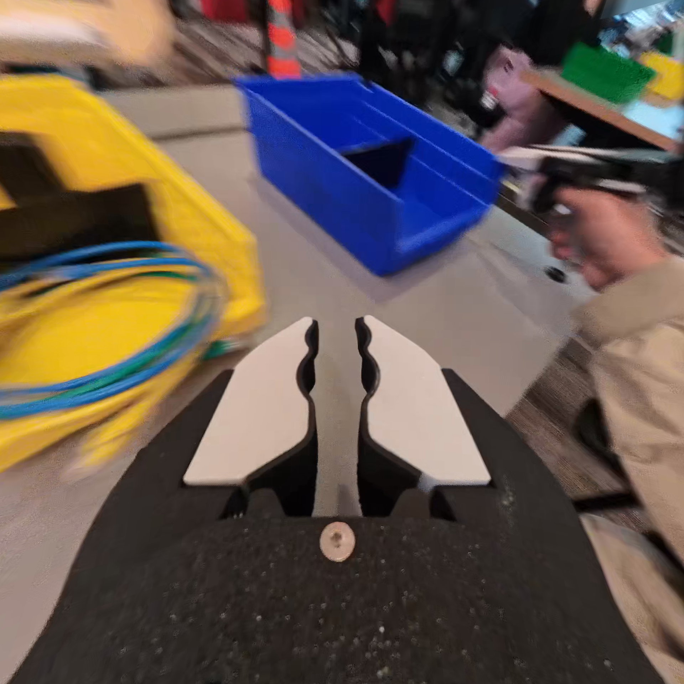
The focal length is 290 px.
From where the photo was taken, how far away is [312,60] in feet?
9.694

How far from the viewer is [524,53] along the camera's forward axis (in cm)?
148.2

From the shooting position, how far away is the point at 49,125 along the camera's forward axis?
0.279m

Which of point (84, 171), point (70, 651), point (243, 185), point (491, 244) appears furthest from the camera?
point (491, 244)

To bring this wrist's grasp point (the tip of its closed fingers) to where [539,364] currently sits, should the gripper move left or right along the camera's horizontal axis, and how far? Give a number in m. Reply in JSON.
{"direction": "right", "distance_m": 0.220}

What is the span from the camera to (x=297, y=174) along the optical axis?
0.355 m

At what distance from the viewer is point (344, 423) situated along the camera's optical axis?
242 millimetres

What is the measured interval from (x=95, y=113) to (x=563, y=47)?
2.061 m

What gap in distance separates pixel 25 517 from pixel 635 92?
6.656ft

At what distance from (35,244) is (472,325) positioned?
412 mm

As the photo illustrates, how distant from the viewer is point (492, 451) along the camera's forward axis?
0.068 m

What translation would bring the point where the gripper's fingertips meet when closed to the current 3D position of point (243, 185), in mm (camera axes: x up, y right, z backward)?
(210, -138, -262)

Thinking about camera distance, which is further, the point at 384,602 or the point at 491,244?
the point at 491,244

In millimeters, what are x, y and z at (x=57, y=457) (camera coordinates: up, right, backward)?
(-78, -191, -193)

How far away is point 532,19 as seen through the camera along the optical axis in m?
1.393

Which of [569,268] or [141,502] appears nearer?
[141,502]

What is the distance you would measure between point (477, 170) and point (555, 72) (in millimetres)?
1562

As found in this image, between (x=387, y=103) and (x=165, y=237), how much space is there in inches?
14.90

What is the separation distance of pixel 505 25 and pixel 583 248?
2.137 m

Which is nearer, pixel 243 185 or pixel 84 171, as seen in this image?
pixel 84 171

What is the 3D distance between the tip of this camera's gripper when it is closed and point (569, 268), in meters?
0.467

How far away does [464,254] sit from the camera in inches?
16.12

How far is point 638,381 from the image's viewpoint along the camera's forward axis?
0.841ft

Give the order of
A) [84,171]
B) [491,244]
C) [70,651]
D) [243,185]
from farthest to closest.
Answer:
[491,244], [243,185], [84,171], [70,651]

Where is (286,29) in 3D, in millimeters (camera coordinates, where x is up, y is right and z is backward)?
(1519, -271, -1396)

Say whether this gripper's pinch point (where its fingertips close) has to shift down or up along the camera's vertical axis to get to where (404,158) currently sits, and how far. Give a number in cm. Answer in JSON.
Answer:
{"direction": "up", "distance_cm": 26.5}

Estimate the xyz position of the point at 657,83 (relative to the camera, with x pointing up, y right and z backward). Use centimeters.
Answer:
(130.1, 158.6, -144.2)
